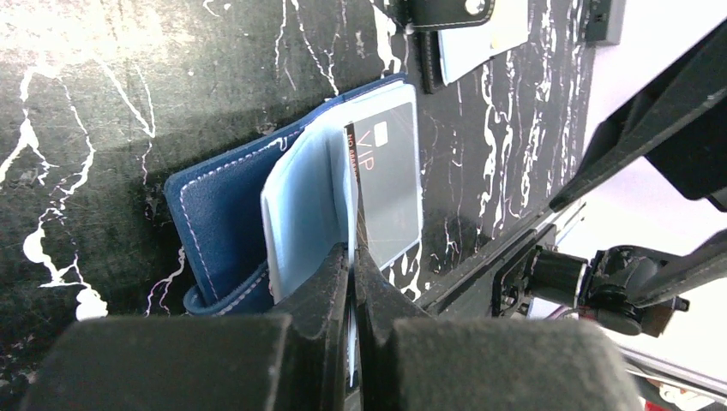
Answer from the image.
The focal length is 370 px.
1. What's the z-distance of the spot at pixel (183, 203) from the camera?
4.7 in
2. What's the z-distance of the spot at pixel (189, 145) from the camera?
5.3 in
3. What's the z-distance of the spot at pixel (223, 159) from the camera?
5.1 in
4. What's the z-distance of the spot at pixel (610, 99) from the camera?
23.6 in
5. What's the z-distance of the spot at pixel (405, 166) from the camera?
8.3 in
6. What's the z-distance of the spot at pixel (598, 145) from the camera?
7.4 in
